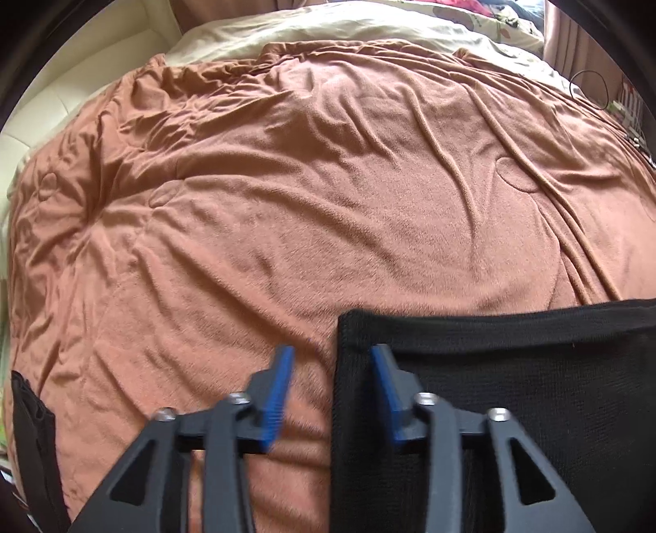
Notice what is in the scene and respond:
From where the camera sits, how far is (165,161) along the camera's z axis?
25.0 centimetres

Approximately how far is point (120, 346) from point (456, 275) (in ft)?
0.83

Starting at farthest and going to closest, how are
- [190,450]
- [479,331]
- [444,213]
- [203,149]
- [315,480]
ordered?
1. [203,149]
2. [444,213]
3. [479,331]
4. [315,480]
5. [190,450]

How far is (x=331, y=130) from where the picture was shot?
0.21m

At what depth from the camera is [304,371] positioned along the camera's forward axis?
12.5 cm

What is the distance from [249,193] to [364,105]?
0.539 feet

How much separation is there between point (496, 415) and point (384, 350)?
5.6 centimetres

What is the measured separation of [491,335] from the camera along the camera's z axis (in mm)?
111

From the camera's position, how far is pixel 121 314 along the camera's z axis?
162 mm

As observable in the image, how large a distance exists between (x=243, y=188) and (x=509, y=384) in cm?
24.4

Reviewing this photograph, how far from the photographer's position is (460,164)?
19.2 cm

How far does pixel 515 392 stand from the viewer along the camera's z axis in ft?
0.31

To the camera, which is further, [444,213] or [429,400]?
[444,213]

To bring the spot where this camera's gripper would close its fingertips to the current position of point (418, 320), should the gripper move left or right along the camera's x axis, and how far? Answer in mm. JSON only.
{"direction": "right", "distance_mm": 47}

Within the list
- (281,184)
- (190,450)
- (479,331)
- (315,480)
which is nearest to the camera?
(190,450)

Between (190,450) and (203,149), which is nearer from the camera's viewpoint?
(190,450)

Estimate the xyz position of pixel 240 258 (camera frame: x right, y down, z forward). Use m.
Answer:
(-0.063, -0.018, 0.171)

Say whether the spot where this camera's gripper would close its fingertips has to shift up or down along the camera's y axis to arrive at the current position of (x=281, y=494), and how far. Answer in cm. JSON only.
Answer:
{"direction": "down", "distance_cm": 6.6}

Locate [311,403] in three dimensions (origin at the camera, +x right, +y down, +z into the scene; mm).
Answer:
(-9, 59, 115)

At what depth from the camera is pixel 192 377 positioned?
129mm

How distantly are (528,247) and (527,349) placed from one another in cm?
8.9

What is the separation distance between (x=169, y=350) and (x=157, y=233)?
12.9 centimetres

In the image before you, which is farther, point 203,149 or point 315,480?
point 203,149

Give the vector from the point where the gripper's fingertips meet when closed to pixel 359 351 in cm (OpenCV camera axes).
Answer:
(1.5, -0.1, -0.9)

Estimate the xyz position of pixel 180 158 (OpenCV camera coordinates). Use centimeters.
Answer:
(-18.6, -15.6, 24.7)

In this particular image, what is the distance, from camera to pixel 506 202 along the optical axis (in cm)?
16.8

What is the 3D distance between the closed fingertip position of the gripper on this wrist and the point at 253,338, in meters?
0.04
